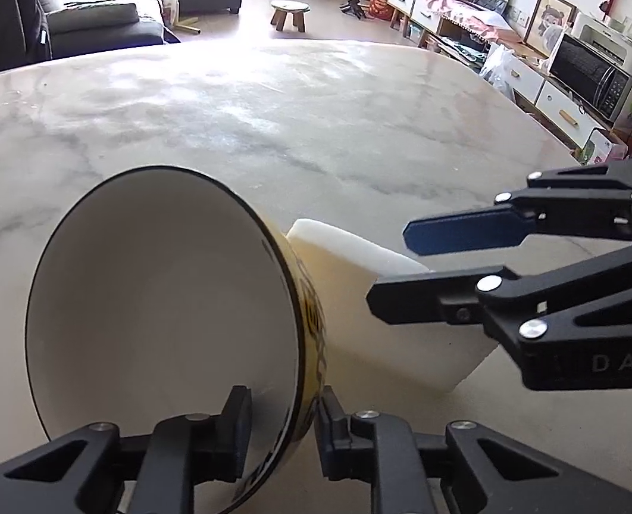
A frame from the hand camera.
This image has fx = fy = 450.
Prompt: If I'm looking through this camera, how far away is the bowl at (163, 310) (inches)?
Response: Close to 5.5in.

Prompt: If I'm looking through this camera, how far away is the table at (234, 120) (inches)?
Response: Close to 13.9in.

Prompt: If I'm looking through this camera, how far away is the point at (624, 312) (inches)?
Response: Close to 3.7in.

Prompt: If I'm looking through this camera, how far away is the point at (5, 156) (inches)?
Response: Close to 11.1in.

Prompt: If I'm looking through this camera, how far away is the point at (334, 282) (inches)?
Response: Close to 7.1in.

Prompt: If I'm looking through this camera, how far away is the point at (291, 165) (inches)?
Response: Close to 12.6in.

